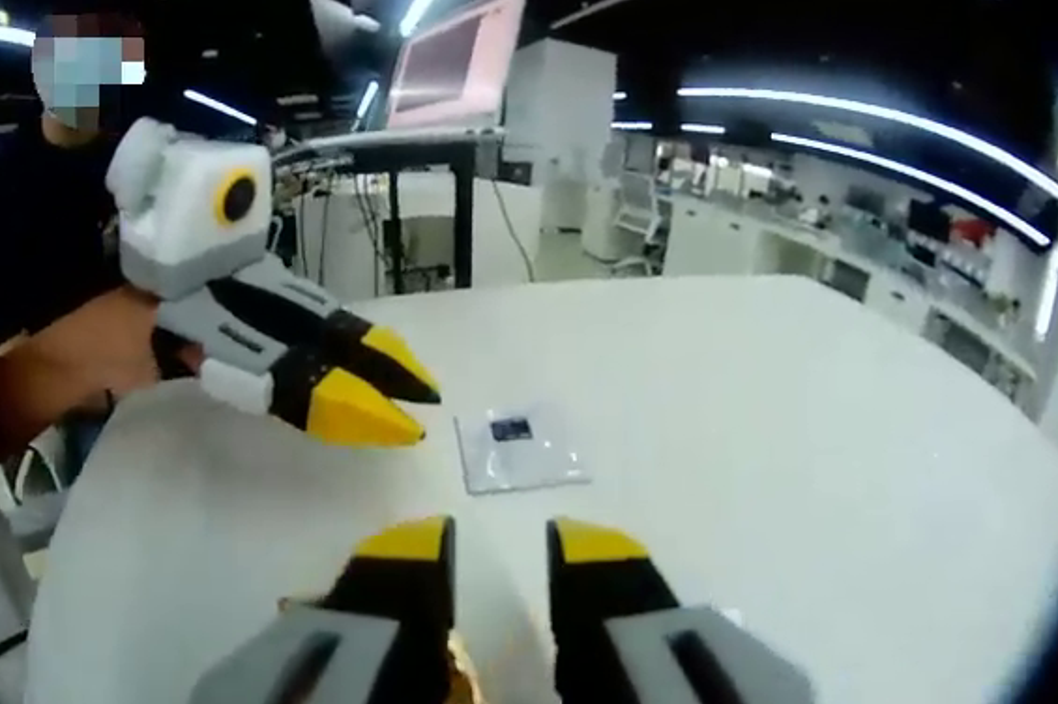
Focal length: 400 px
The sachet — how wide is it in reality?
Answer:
2.7 inches or so.
